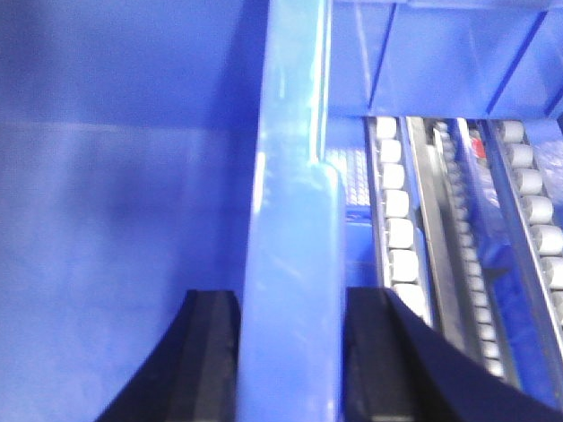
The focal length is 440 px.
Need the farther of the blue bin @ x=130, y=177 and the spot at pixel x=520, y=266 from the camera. Probably the spot at pixel x=520, y=266.
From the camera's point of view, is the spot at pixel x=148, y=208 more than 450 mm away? no
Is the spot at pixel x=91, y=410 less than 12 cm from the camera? no
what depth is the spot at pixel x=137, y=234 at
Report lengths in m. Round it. I'd estimate 0.28 m.
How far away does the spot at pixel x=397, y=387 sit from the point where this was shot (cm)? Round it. I'd say 8 cm.
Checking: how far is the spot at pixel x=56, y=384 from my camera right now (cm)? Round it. Approximately 25 cm.
